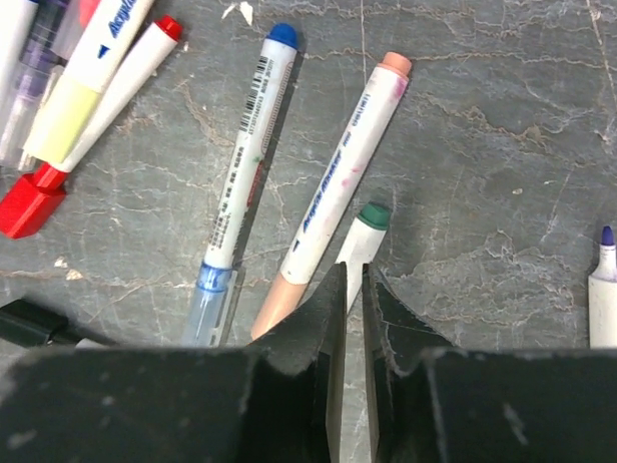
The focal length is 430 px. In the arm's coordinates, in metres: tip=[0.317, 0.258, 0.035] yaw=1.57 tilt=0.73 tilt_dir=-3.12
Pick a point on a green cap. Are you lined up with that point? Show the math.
Green cap: pixel (374, 216)
Where the gripper would land, going straight down: (355, 258)
Offset right in the picture ~ 0.007 m
Offset up in the picture ~ 0.016 m
Picture right, in the arm's axes = (cos(yaw), sin(yaw)) = (cos(1.57), sin(1.57)) = (0.001, 1.000)
Picture up, in the arm's axes = (-sin(yaw), cos(yaw)) = (-1.000, 0.001)
Move = offset right * picture right + offset up * picture up = 0.007 * (0.001, 1.000) + 0.016 * (-1.000, 0.001) = (-0.016, 0.007) m
Target = tip + move = (0.317, 0.258) + (-0.016, 0.007) = (0.301, 0.265) m
Distance to move = sqrt((-0.016)**2 + 0.007**2) = 0.017 m
Lined up (within 0.02 m)? 0.017 < 0.02, so yes
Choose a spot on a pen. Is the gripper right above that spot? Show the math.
Pen: pixel (388, 79)
Where the gripper would land, going straight down: (355, 258)
Offset right in the picture ~ 0.011 m
Offset up in the picture ~ 0.067 m
Picture right, in the arm's axes = (cos(yaw), sin(yaw)) = (cos(1.57), sin(1.57)) = (0.001, 1.000)
Picture up, in the arm's axes = (-sin(yaw), cos(yaw)) = (-1.000, 0.001)
Move = offset right * picture right + offset up * picture up = 0.011 * (0.001, 1.000) + 0.067 * (-1.000, 0.001) = (-0.067, 0.011) m
Target = tip + move = (0.317, 0.258) + (-0.067, 0.011) = (0.250, 0.269) m
Distance to move = sqrt((-0.067)**2 + 0.011**2) = 0.068 m
Lined up (within 0.02 m)? 0.068 >= 0.02, so no
